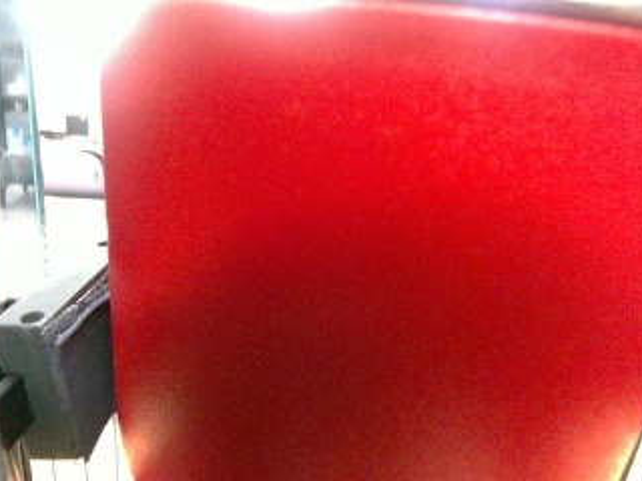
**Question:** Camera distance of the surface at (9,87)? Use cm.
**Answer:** 125 cm

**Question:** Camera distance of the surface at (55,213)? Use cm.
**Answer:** 253 cm

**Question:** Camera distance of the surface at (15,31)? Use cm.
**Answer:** 128 cm

